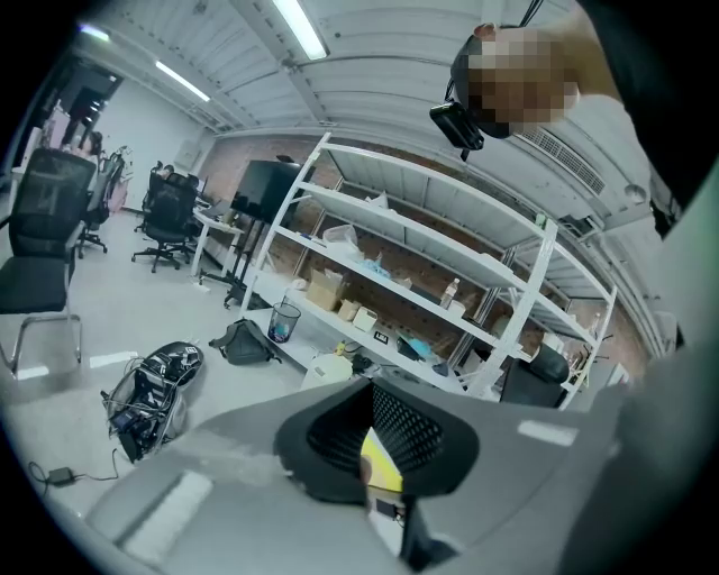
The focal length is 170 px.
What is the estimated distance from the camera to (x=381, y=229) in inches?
57.95

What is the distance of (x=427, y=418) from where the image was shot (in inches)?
2.49

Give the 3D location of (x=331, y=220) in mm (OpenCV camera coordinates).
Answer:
(-347, -769, 1754)

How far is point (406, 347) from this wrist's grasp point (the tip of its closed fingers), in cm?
110.3

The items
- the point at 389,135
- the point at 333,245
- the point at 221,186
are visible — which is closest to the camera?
the point at 333,245

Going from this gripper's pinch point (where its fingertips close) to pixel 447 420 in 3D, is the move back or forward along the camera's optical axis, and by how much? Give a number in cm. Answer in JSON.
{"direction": "back", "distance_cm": 5.0}

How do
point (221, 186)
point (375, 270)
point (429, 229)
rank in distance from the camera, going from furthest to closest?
point (221, 186) → point (375, 270) → point (429, 229)

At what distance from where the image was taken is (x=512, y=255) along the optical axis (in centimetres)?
127.6

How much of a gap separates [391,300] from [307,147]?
2.35 metres

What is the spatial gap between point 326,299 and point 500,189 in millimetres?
1982

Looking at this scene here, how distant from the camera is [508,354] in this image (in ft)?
2.81

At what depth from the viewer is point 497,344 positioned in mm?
876

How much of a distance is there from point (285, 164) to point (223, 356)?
6.203ft

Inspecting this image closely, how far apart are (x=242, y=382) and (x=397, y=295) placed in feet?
4.79

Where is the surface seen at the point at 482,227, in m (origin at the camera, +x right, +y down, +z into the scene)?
(1.028, -0.548, 1.233)

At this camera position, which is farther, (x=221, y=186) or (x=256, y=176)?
(x=221, y=186)

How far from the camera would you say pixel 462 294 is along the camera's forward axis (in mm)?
1470

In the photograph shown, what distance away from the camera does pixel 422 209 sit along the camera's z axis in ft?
4.92

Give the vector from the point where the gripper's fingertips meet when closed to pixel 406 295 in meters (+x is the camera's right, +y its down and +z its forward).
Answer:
(0.257, -0.020, 0.921)

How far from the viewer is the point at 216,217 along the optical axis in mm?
1671

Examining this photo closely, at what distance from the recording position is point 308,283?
1825mm

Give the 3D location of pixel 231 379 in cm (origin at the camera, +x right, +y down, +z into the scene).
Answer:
(-85.5, 57.6, 85.6)

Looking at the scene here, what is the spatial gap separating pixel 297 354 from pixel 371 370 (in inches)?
26.05

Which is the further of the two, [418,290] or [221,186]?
[221,186]

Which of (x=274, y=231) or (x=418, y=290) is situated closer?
(x=418, y=290)

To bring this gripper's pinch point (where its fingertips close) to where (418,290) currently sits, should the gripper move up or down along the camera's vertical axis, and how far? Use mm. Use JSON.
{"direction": "up", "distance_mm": 55}

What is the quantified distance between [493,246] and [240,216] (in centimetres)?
317.7
